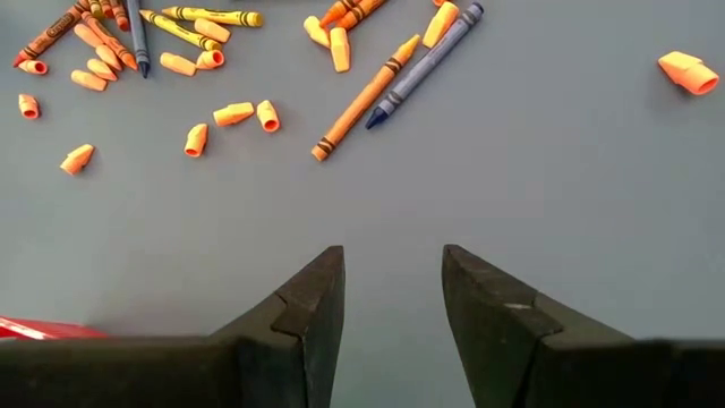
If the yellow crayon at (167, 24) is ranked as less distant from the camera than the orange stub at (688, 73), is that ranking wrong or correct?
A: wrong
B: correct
A: wrong
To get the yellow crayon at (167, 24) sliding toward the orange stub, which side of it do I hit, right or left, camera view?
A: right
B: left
B: left
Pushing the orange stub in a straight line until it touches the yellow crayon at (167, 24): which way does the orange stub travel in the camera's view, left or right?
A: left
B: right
A: left
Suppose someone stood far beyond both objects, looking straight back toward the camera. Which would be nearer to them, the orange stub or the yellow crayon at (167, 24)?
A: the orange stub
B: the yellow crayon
B: the yellow crayon
